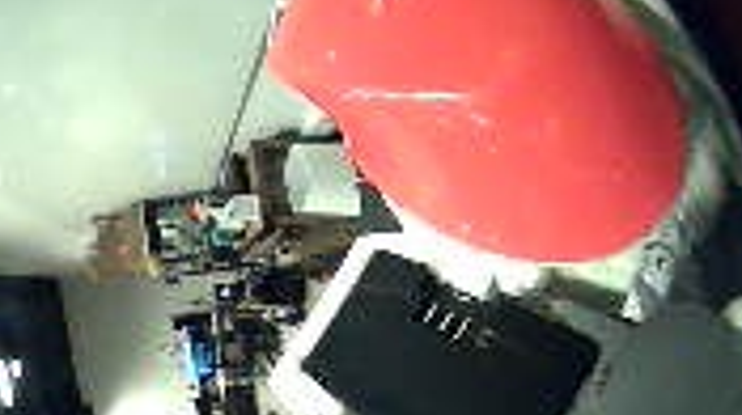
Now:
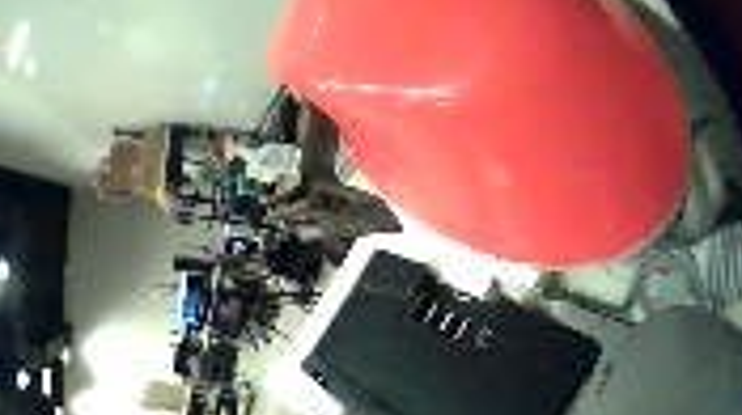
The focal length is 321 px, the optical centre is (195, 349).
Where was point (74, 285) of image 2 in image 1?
[84, 371]
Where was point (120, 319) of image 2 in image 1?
[137, 391]
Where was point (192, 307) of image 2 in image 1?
[201, 357]
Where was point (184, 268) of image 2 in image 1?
[183, 325]
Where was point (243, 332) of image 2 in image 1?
[254, 366]
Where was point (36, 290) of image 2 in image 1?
[50, 382]
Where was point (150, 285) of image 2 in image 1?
[156, 349]
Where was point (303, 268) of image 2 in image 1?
[292, 294]
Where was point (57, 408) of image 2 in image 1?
out of view
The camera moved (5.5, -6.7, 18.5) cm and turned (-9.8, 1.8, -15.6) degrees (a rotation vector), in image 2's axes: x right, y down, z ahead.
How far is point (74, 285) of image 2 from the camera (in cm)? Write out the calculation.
Match in image 1: (84, 371)
Lens distortion: small
With the camera's turn undone = (84, 371) rotated by (9.8, -1.8, 15.6) degrees = (77, 284)
Shift in x = 77 - 74 = 3 px, too small to triangulate
Depth ≈ 636.4 cm
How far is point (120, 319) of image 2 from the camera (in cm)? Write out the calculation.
Match in image 1: (137, 391)
Lens distortion: small
With the camera's turn undone = (137, 391) rotated by (9.8, -1.8, 15.6) degrees = (125, 318)
Shift in x = 125 - 120 = 5 px, too small to triangulate
Depth ≈ 626.0 cm
